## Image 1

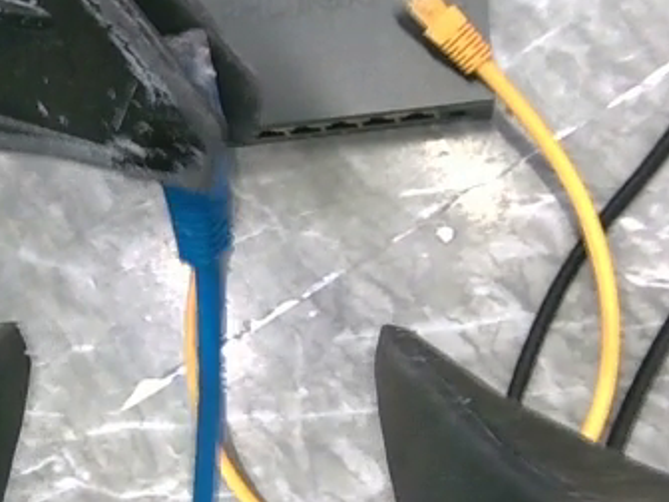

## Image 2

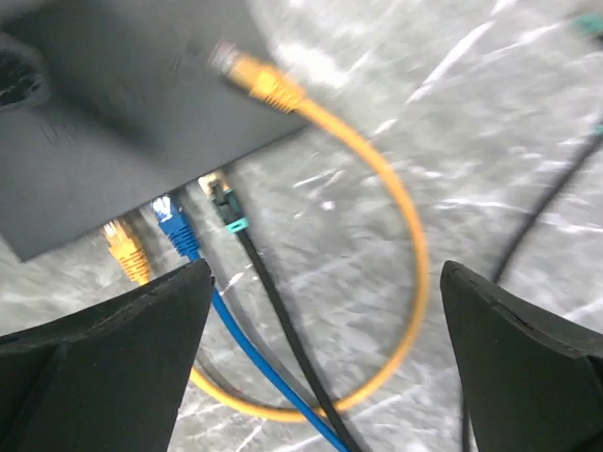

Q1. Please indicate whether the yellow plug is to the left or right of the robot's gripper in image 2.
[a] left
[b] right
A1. a

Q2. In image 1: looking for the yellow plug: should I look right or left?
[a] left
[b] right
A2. b

